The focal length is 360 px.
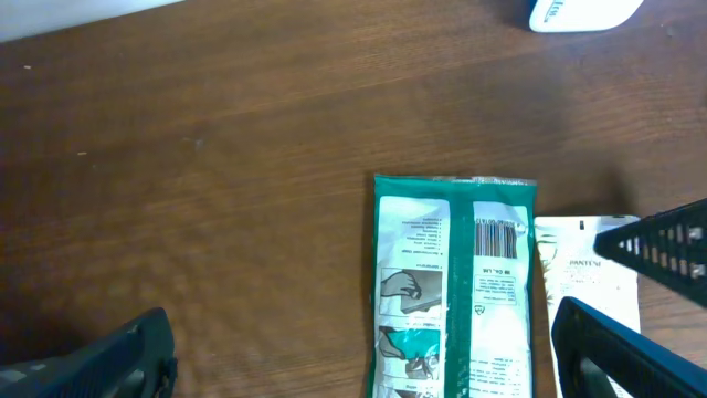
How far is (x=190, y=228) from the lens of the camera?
0.35 meters

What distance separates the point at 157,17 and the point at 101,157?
168 millimetres

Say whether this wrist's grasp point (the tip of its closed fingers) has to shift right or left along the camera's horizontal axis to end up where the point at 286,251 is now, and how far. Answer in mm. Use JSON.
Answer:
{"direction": "left", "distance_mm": 62}

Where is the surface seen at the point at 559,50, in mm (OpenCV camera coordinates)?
(201, -147, 348)

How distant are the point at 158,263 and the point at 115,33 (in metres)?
0.27

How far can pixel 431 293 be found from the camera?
0.30m

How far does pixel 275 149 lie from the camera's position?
35.5 cm

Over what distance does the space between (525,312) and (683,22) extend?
1.048 ft

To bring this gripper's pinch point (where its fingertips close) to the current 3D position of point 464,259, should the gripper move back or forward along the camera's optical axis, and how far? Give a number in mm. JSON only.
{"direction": "forward", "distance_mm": 206}

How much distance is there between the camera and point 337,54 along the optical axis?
1.210 feet

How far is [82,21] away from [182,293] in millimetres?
333

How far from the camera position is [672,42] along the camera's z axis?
13.36 inches

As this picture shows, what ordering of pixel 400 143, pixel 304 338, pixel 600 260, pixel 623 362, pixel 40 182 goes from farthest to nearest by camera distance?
1. pixel 40 182
2. pixel 400 143
3. pixel 304 338
4. pixel 600 260
5. pixel 623 362

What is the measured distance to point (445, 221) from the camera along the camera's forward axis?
1.014ft

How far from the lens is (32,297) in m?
0.35

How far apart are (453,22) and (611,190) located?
0.22 m

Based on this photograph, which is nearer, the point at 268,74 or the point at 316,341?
the point at 316,341

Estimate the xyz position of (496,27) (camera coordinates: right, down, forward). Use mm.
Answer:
(143, -174, 359)

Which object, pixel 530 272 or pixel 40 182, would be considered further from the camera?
pixel 40 182

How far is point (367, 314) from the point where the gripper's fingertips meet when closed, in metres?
0.23

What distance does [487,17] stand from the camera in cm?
36.1

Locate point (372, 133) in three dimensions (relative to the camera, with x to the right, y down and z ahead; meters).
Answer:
(0.018, -0.065, 0.349)

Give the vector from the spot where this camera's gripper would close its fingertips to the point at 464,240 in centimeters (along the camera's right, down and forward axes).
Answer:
(9.4, 0.1, 20.9)

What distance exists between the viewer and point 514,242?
11.89 inches

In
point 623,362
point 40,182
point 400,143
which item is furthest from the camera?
point 40,182

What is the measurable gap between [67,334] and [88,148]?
185mm

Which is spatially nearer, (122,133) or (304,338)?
(304,338)
